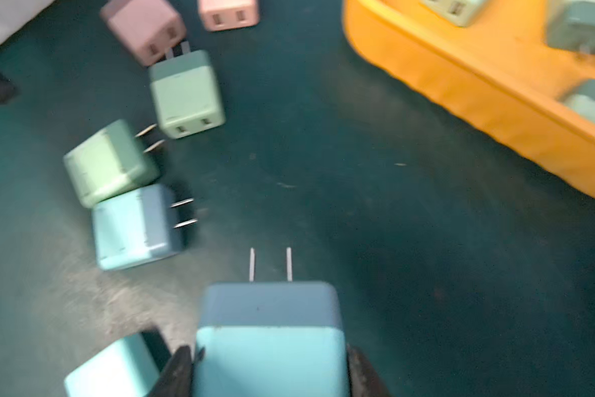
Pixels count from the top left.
the teal plug located at column 184, row 87 width (real) = 1.7 inches
the pink plug located at column 141, row 17 observed depth = 9.8 inches
the teal plug located at column 184, row 87 z-depth = 9.0 inches
